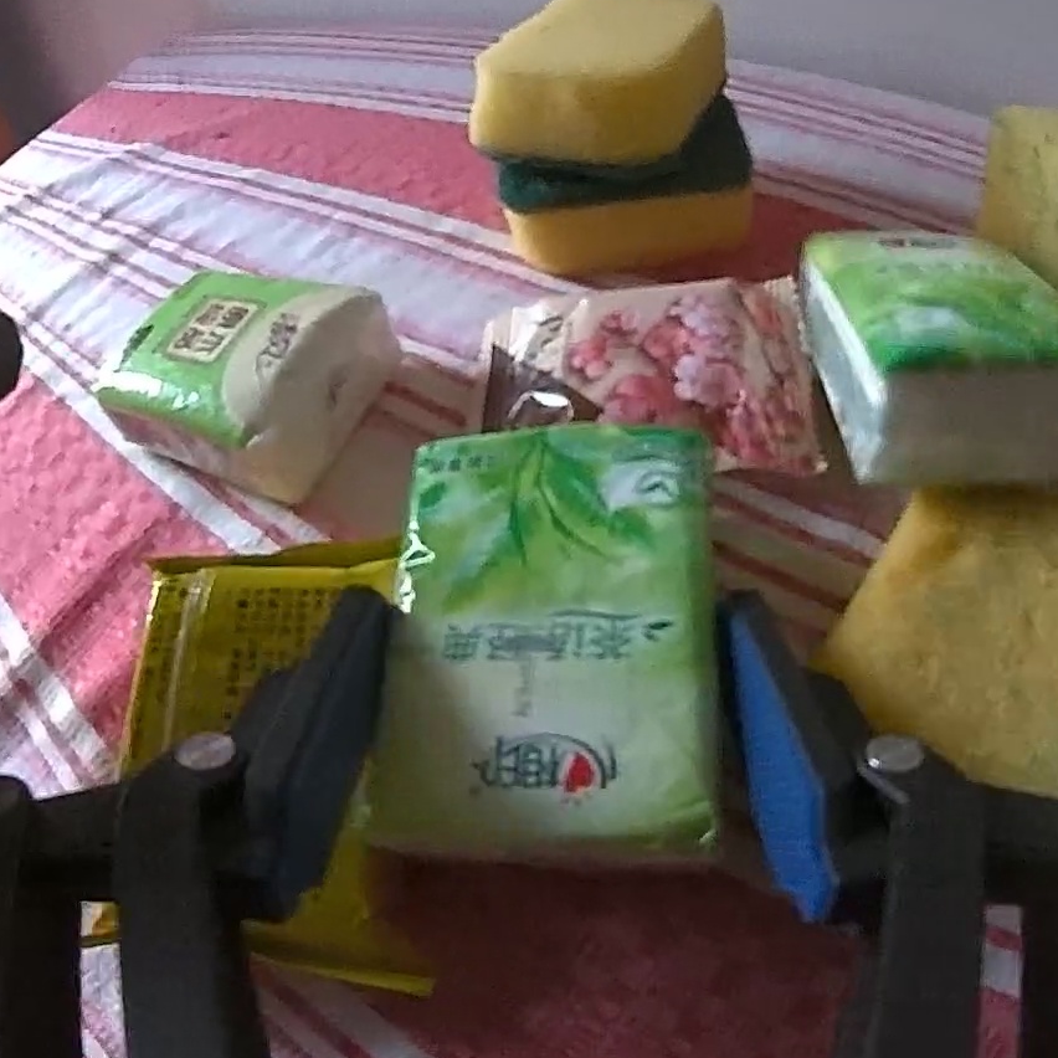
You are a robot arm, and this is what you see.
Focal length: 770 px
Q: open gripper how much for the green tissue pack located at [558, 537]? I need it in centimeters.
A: About 4.5cm, judging by the image.
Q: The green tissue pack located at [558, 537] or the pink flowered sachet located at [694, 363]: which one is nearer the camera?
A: The green tissue pack, by the look of it.
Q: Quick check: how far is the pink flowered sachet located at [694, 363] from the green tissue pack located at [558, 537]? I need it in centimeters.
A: 4.7cm or so.
